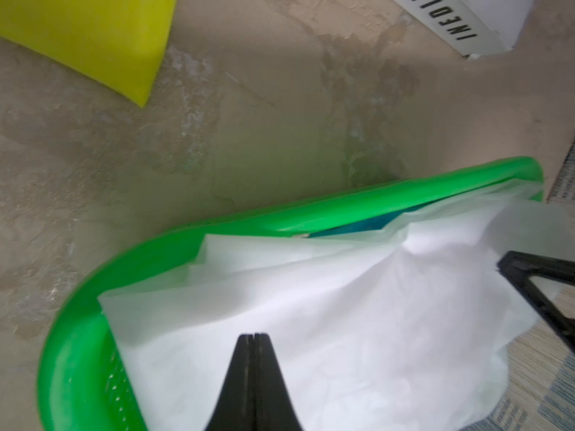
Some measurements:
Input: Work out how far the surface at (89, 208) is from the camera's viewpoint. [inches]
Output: about 5.6 in
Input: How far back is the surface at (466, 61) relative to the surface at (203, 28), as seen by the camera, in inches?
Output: about 5.4 in
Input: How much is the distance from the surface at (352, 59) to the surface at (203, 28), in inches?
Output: about 4.9 in
